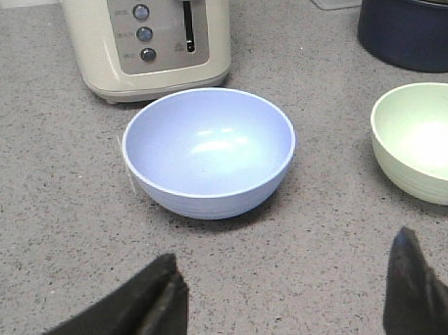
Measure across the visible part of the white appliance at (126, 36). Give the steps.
Actual span ≈ 14.3 cm
Endpoints: (71, 36), (229, 36)
Span in pixels = 229 - 71 = 158 px
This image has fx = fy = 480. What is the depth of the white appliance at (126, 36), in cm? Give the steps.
Distance = focal length · actual span / span in pixels = 480 · 14.3 / 158 = 43.4 cm
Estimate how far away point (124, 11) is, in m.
0.412
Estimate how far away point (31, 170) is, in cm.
41.9
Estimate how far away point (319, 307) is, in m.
0.342
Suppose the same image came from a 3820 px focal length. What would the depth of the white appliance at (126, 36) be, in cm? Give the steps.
Distance = focal length · actual span / span in pixels = 3820 · 14.3 / 158 = 345.7 cm
